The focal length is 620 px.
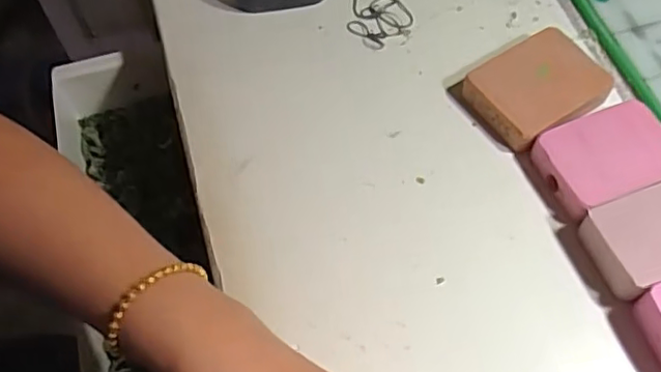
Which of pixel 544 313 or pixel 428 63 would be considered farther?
pixel 428 63

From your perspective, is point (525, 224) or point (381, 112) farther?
point (381, 112)

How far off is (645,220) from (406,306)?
125mm

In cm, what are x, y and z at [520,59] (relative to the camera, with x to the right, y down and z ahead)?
(11.1, -7.3, 36.3)

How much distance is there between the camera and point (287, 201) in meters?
0.337

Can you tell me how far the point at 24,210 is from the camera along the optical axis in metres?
0.270

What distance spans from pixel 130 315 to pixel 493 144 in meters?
0.217

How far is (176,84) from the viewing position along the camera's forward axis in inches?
14.87

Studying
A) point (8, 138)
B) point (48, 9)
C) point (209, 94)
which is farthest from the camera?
point (48, 9)

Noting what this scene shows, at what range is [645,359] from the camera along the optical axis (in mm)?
290

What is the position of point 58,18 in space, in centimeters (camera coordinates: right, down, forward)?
(-32.1, -19.8, 75.0)

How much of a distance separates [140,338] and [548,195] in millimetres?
220

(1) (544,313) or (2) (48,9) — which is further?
(2) (48,9)

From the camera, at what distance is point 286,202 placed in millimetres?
337

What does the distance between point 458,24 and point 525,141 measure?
10.4 centimetres

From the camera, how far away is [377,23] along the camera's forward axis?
1.309 feet

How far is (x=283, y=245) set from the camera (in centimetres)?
32.5

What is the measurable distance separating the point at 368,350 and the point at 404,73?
0.171m

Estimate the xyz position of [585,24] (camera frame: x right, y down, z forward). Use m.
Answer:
(0.162, -0.102, 0.394)

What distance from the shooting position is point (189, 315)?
9.71 inches

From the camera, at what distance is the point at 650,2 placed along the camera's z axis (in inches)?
15.42

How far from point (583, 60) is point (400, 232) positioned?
149 millimetres

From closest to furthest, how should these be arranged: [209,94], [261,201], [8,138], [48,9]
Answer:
[8,138]
[261,201]
[209,94]
[48,9]
